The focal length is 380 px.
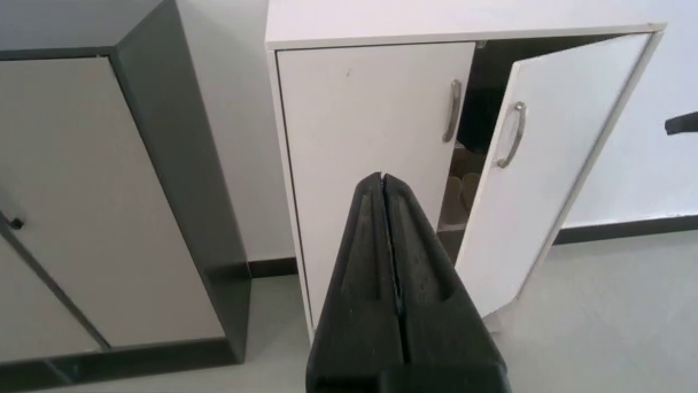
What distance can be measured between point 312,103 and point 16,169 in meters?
0.421

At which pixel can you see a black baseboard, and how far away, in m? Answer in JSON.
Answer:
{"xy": [641, 230], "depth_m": 1.291}

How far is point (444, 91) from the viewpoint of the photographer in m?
0.525

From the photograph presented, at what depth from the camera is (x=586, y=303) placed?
111.0 cm

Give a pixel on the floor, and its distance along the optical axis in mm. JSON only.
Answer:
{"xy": [629, 324], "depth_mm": 1071}

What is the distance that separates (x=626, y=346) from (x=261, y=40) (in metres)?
1.219

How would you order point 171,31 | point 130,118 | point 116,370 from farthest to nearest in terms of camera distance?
point 116,370 → point 171,31 → point 130,118

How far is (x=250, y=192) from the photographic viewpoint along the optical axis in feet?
3.183

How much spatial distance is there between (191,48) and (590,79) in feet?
2.263

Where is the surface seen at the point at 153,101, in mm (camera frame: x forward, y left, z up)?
(532, 276, 133)

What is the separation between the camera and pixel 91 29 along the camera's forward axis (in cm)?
48.1

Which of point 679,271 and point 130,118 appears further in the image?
point 679,271

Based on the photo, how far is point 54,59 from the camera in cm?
43.5

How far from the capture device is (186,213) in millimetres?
640

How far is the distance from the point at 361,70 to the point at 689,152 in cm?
116.9

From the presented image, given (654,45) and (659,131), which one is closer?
(654,45)

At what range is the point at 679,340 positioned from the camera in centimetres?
104.5

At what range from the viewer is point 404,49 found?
477 millimetres

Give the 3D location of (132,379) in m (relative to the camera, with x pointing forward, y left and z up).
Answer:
(0.954, 0.555, -0.469)
